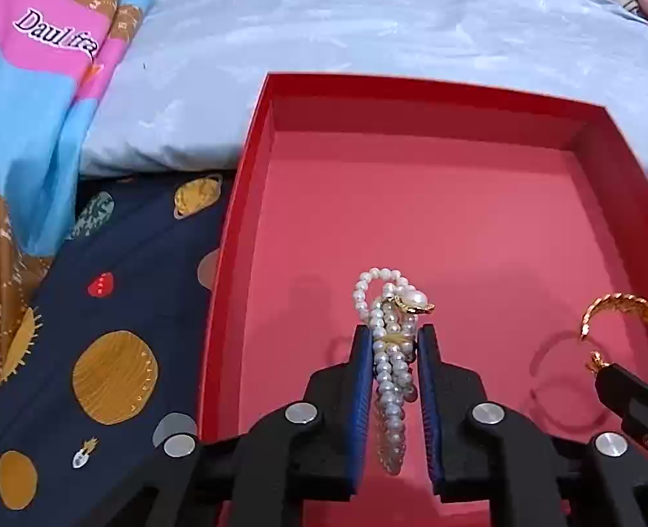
- the spot at (395,317) camera depth: 12.6cm
- the spot at (81,208) camera depth: 28.8cm
- the spot at (141,326) camera depth: 21.3cm
- the spot at (469,247) camera depth: 21.9cm
- the spot at (148,192) camera depth: 28.8cm
